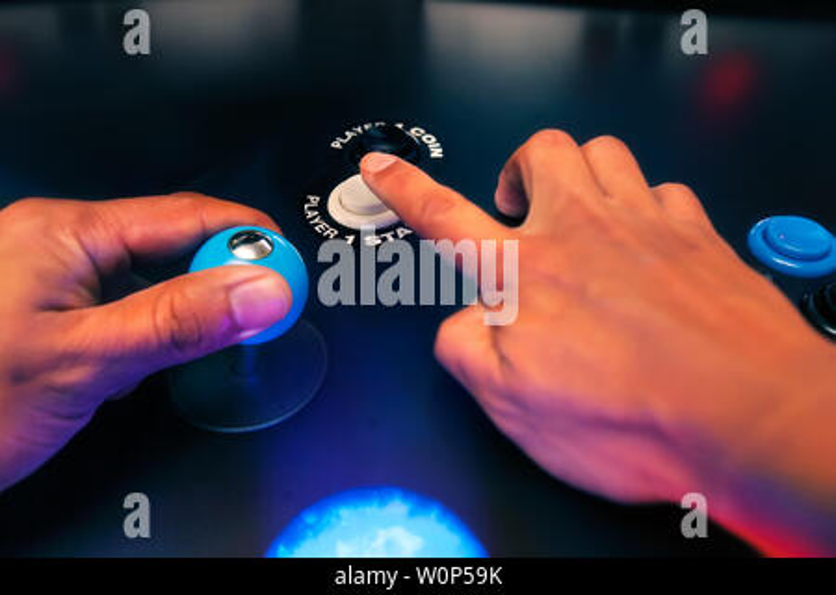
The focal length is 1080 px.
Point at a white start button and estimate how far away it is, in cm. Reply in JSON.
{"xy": [359, 205], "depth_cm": 42.1}
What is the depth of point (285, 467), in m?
0.349
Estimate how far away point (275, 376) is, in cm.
37.7
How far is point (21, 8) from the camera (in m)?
0.557
